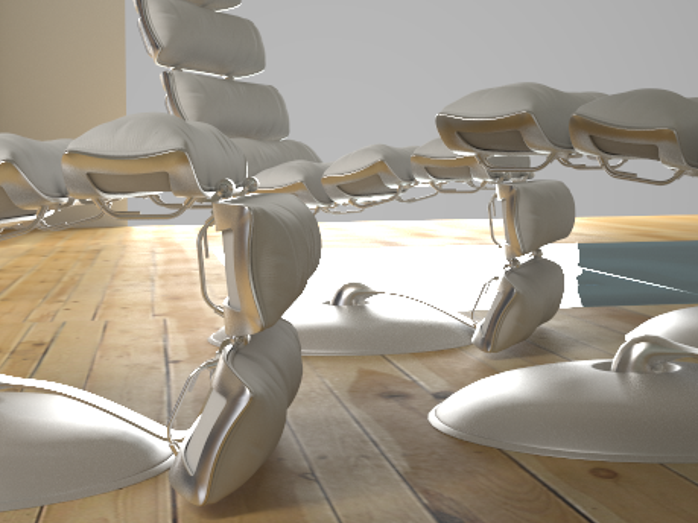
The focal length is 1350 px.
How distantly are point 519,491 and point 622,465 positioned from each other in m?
0.17

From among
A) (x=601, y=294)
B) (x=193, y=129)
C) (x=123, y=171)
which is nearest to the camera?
(x=123, y=171)

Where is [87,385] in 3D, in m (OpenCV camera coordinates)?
(-0.41, 0.19, 2.13)

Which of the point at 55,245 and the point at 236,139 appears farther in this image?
the point at 55,245

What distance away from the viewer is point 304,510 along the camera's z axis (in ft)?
4.42

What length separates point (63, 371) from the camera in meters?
2.27

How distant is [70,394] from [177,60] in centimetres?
114

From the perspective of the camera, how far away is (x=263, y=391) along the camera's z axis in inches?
52.9

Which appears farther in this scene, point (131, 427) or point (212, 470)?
point (131, 427)

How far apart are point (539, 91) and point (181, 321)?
1519 mm

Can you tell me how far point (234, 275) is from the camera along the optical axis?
132cm

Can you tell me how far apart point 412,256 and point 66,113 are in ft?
11.6

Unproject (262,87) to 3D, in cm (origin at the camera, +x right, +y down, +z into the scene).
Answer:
(-18, -37, 282)

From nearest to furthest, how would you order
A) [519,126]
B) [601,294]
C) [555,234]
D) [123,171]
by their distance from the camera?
[123,171] < [519,126] < [555,234] < [601,294]

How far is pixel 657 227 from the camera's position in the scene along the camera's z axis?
6957 millimetres

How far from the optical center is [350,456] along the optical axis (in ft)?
5.21

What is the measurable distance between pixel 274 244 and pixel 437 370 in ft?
3.19

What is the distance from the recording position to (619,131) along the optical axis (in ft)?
4.93

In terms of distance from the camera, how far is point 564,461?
155 cm

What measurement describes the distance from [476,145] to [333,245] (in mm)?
4125

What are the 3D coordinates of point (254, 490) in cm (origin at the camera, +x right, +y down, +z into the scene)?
(-10, 24, 143)

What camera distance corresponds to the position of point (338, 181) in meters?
2.38

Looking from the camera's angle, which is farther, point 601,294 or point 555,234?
point 601,294
